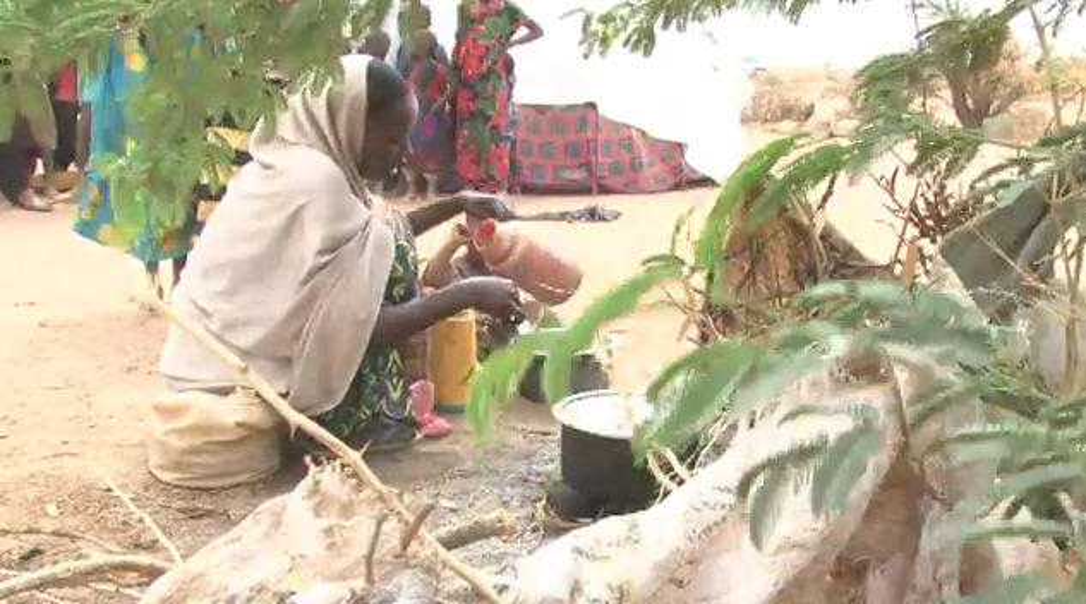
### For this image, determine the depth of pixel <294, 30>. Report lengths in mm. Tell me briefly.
In camera coordinates, pixel <294, 30> has a depth of 3742 millimeters.

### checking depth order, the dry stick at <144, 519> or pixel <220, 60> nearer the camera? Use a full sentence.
The dry stick at <144, 519> and pixel <220, 60> differ in depth, and the closer of them is pixel <220, 60>.

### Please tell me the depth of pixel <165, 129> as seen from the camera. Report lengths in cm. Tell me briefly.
The camera is separated from pixel <165, 129> by 381.8 centimeters.

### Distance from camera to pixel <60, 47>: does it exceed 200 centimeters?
yes

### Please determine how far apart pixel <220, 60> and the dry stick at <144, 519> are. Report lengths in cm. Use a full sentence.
The dry stick at <144, 519> lies at a distance from pixel <220, 60> of about 111.7 centimeters.

